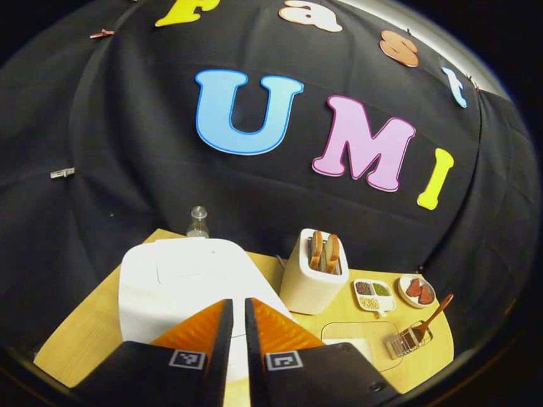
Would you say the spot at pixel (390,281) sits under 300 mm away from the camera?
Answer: no
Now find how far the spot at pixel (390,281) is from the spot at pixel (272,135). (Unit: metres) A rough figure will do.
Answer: 0.74 m
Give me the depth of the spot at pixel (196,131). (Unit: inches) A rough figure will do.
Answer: 21 in
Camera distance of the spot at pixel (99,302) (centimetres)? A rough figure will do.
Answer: 28 cm
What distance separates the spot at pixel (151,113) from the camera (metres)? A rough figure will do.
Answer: 0.49 m
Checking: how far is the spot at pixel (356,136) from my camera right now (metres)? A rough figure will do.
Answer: 0.58 m
